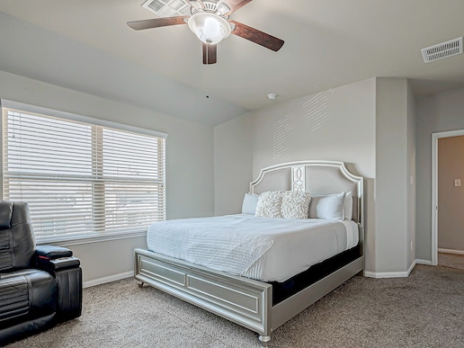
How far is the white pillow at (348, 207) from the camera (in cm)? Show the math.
Endpoints: (348, 192), (348, 220)
Real size ≈ 37.3 cm
Apparent size = 220 - 192 = 28 px
Focal length ≈ 290 px
Distance from the camera = focal length × real size / apparent size = 290 × 37.3 / 28 = 386.3 cm
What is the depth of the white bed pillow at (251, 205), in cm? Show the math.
Endpoints: (251, 193), (248, 214)
Real size ≈ 34.0 cm
Apparent size = √((251 - 248)² + (214 - 193)²) = 21 px
Distance from the camera = focal length × real size / apparent size = 290 × 34.0 / 21 = 469.5 cm
